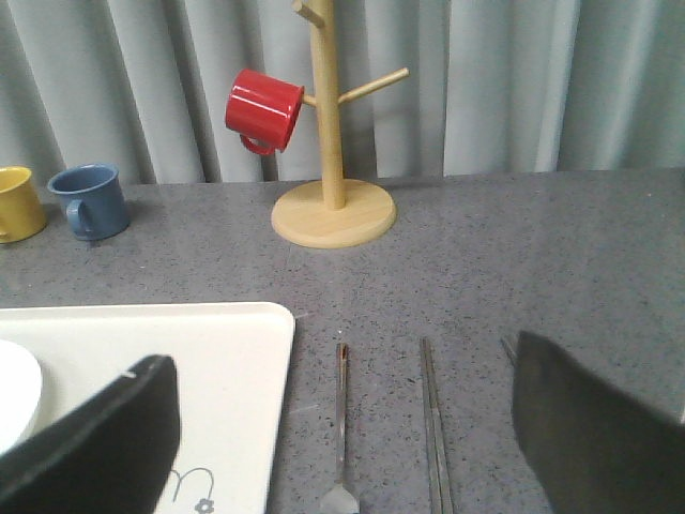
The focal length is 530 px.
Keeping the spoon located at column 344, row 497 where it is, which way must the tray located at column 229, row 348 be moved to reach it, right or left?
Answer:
Right
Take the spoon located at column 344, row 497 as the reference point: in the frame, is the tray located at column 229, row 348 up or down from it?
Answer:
Up
